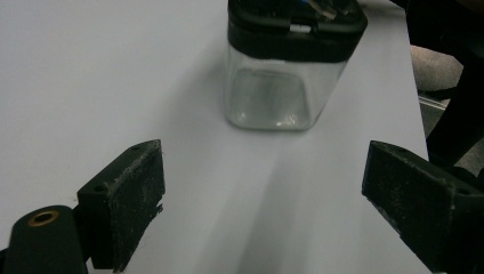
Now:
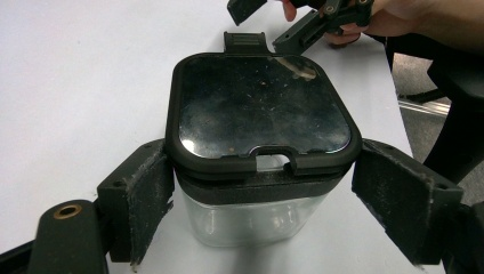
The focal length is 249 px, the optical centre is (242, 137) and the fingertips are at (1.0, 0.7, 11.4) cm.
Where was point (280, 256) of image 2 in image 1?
[295, 145]
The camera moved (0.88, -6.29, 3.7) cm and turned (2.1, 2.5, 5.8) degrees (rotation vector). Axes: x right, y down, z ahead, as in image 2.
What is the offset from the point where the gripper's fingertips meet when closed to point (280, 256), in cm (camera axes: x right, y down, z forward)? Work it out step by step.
Match in image 1: (295, 145)
Lens distortion: small
Without the rotation = (295, 145) rotated by (-2.1, -2.5, -5.8) degrees = (285, 149)
Parallax in y = 149 - 256 = -107 px
Pixels from centre = 149 - 137 = 12 px
Depth = (focal length * move down - pixels from centre * move ahead) / parallax = (249 * (-6.29) - 12 * 3.7) / (-107) = (-1566.21 - 44.4) / (-107) = -1610.61 / (-107) = 15.1 cm
Right of the camera = (x - centre x) * depth / focal length = (280 - 242) * 15.1 / 249 = 2.3 cm
Down from the camera = (y - centre y) * depth / focal length = (256 - 137) * 15.1 / 249 = 7.2 cm
Offset = (right, down, depth) - fingertips = (2.3, 7.2, 15.1) - (1.0, 0.7, 11.4) = (1.3, 6.5, 3.7) cm
Would the fingertips close on that exact spot? no
